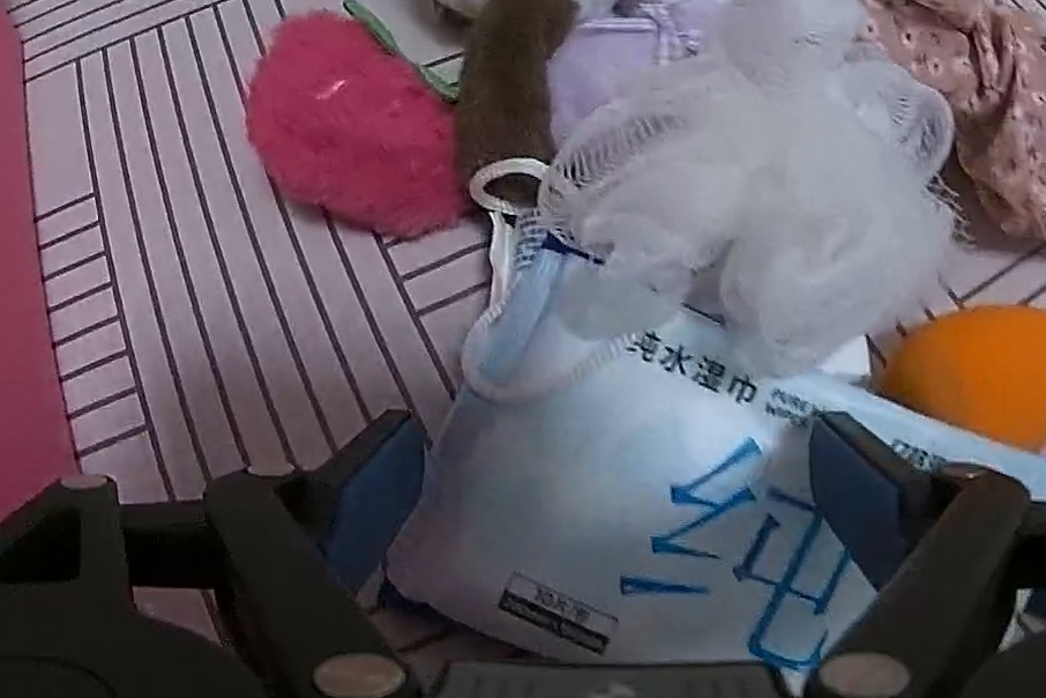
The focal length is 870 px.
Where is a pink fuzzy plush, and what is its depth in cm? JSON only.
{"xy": [350, 130], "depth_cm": 18.4}
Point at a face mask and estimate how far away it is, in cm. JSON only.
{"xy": [515, 321], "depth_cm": 17.2}
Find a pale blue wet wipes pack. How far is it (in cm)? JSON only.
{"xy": [597, 505], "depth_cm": 15.6}
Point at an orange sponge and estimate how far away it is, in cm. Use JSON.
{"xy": [991, 375], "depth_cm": 17.2}
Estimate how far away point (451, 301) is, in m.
0.207
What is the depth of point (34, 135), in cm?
22.3
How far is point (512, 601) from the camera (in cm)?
15.1
